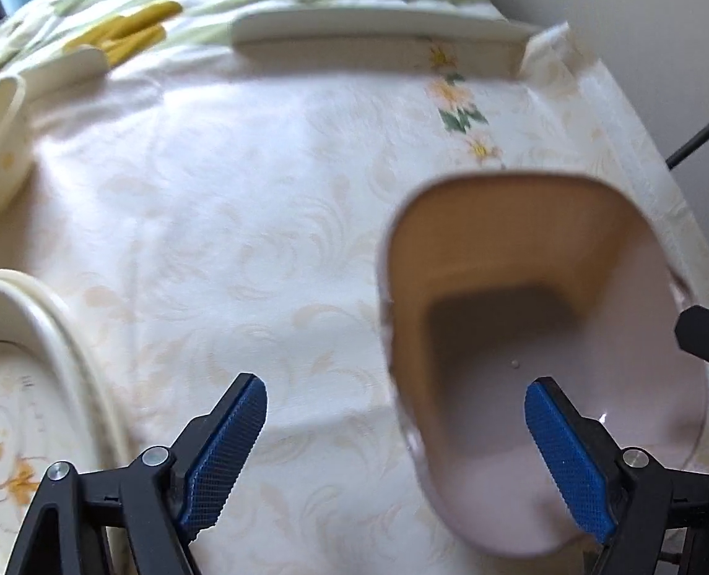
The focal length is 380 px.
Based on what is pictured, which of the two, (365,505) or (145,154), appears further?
(145,154)

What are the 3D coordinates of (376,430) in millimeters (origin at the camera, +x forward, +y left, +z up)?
(175, -9, -69)

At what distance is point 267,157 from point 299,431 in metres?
0.161

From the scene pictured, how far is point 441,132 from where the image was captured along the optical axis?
0.247 meters

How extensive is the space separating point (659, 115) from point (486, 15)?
0.372m

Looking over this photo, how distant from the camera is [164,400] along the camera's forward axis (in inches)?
6.69

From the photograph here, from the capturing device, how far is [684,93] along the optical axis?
37.0cm

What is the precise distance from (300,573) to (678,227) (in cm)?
30.3

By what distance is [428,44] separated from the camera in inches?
10.78

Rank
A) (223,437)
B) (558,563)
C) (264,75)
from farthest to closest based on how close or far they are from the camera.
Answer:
(264,75) > (558,563) > (223,437)

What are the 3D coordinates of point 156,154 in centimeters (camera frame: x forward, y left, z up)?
(21.9, 13.4, 8.7)

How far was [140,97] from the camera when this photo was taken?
22.9 centimetres

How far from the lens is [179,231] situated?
204 millimetres

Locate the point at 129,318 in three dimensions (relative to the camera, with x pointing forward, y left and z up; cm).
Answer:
(18.3, 12.4, -1.7)

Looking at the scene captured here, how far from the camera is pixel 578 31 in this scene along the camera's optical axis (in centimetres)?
54.7

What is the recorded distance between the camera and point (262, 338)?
0.188 metres

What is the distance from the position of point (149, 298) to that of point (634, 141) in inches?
13.04

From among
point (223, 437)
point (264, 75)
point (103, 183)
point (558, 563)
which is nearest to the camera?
point (223, 437)

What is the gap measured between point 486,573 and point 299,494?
0.350 feet

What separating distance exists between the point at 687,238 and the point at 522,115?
163 mm

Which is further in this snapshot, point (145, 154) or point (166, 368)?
point (145, 154)

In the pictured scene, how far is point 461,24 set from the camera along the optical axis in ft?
0.840

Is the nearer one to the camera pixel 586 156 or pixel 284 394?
pixel 284 394
